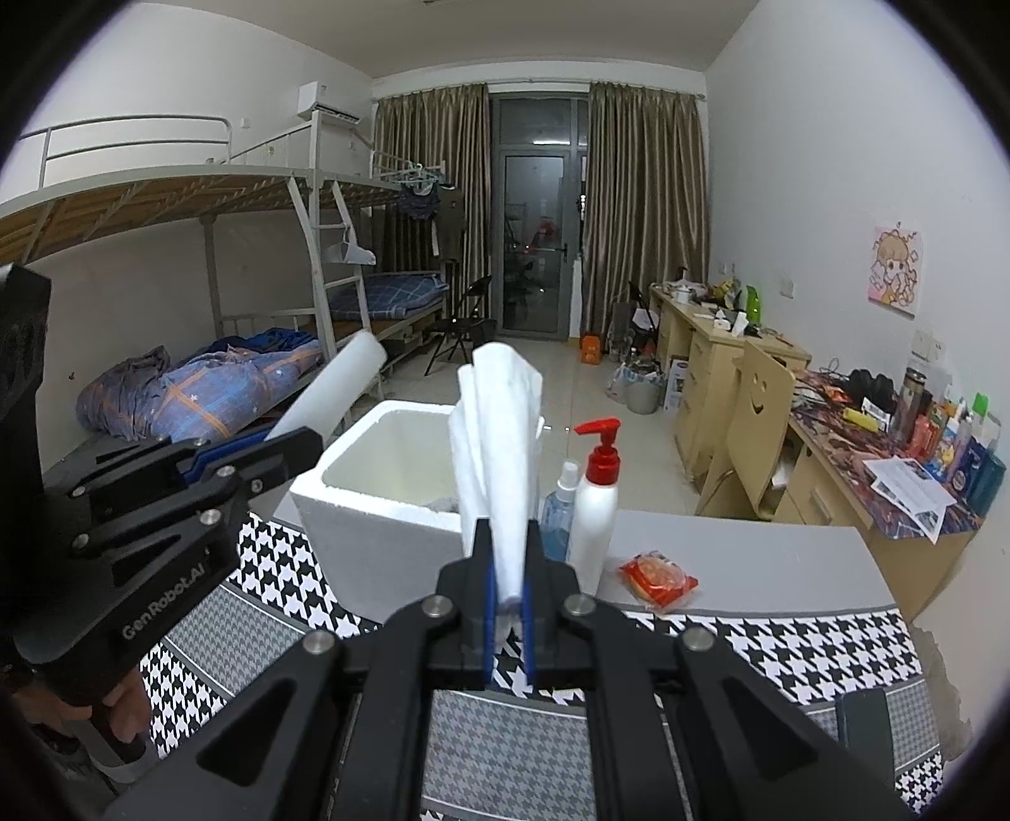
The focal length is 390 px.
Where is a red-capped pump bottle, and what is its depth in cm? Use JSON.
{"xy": [594, 517], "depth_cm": 30.5}
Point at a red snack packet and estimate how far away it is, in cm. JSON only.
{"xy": [650, 577], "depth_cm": 36.9}
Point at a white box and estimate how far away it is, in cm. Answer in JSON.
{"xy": [380, 548], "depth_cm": 26.7}
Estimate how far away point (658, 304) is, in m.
2.974
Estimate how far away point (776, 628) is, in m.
0.306
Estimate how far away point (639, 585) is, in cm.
36.7
